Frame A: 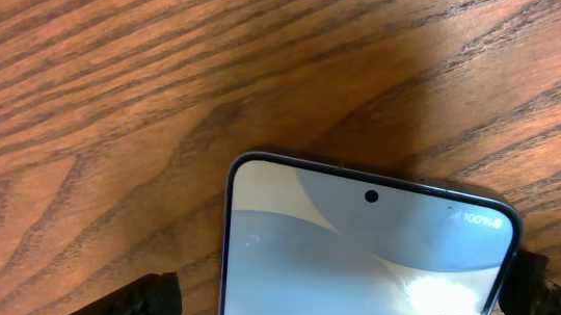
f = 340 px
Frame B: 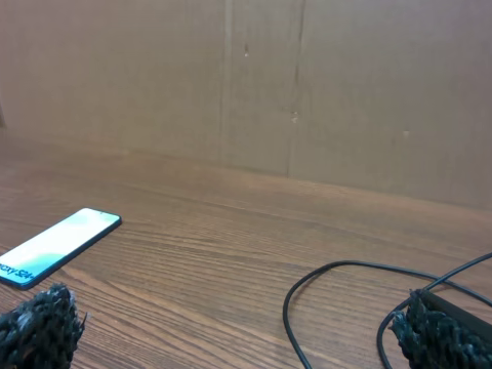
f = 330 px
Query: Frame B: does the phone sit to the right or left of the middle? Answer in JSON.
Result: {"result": "left"}
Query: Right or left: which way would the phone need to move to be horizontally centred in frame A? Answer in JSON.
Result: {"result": "left"}
